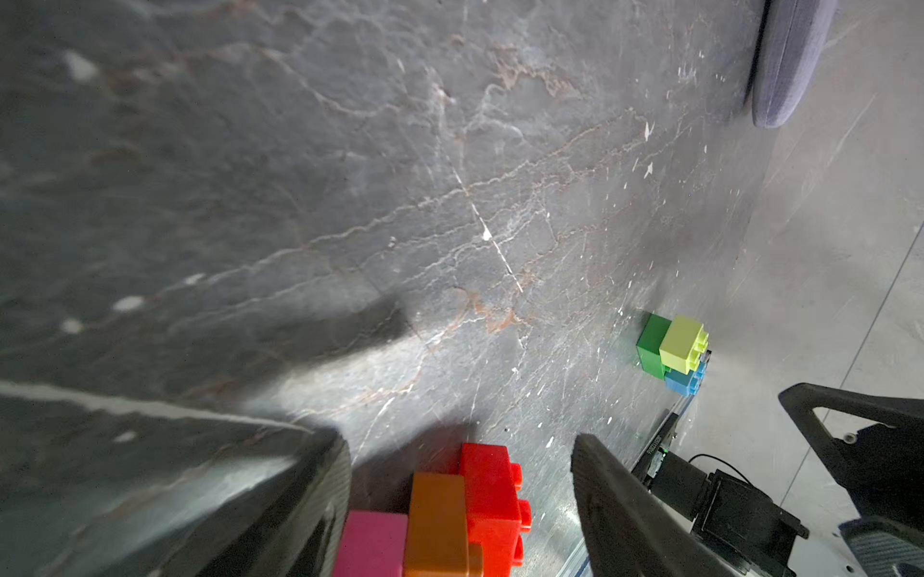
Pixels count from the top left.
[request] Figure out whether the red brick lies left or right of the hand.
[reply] Right.
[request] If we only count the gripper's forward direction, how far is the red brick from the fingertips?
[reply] 7 mm.
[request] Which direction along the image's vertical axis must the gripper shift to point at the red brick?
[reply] Down.
